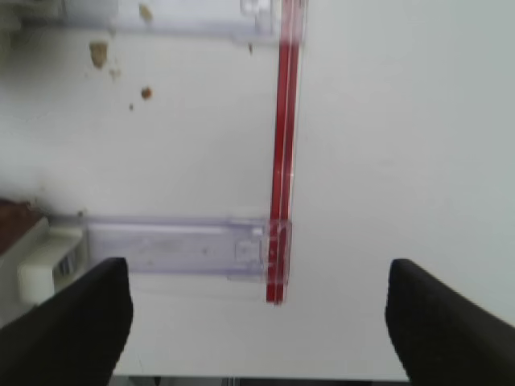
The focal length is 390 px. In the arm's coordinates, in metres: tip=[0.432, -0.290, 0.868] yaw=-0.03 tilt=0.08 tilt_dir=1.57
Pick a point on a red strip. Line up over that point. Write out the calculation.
Red strip: at (282, 161)
Going straight down, the gripper lands at: (258, 184)
Error right in the picture: about 0.014 m
Error up in the picture: about 0.013 m
Picture right, in the arm's axes = (cos(yaw), sin(yaw)) = (cos(-0.03), sin(-0.03)) = (1.000, -0.030)
Picture up, in the arm's axes = (-sin(yaw), cos(yaw)) = (0.030, 1.000)
Move = error right * picture right + error up * picture up = 0.014 * (1.000, -0.030) + 0.013 * (0.030, 1.000) = (0.014, 0.013) m
Goal = tip + move = (0.432, -0.290) + (0.014, 0.013) = (0.446, -0.277) m
Distance to move = sqrt(0.014^2 + 0.013^2) = 0.019 m
Lined up already (within 0.02 m)? 0.019 < 0.02, so yes
